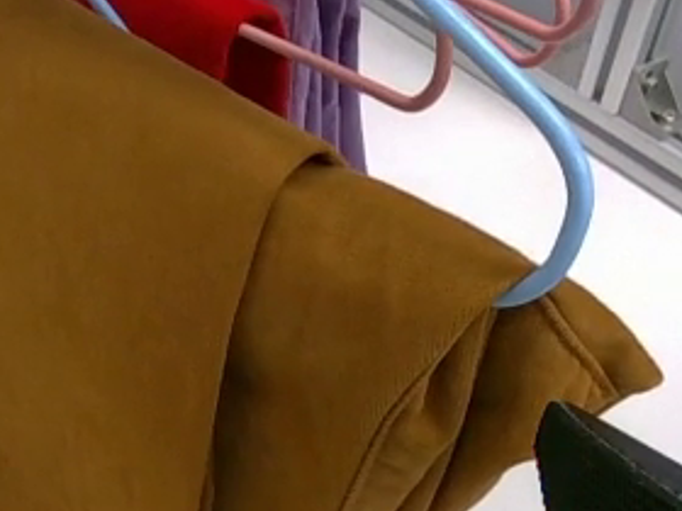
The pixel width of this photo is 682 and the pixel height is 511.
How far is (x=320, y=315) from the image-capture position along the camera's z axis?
0.540 ft

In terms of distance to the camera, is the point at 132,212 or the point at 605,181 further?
the point at 605,181

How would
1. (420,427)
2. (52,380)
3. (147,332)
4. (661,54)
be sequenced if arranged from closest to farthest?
(420,427) → (147,332) → (52,380) → (661,54)

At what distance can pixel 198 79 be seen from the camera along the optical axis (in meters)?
0.187

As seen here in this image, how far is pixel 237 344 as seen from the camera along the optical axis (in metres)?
0.179

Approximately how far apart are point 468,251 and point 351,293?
0.066 ft

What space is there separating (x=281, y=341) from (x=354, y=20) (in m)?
0.203

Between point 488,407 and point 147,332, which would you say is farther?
point 147,332

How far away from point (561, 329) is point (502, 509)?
0.365m

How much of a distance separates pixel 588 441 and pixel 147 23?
0.738 feet

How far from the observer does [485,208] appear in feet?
2.263

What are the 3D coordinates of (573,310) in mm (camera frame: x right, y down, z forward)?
(37, 9, 157)

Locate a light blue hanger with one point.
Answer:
(515,93)

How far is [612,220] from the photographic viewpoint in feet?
2.255

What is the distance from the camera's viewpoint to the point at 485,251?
6.12 inches

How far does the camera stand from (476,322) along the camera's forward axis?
15.3 cm

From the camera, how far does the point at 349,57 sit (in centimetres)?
35.6

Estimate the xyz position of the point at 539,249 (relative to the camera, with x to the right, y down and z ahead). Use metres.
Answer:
(0.133, -0.003, 0.659)
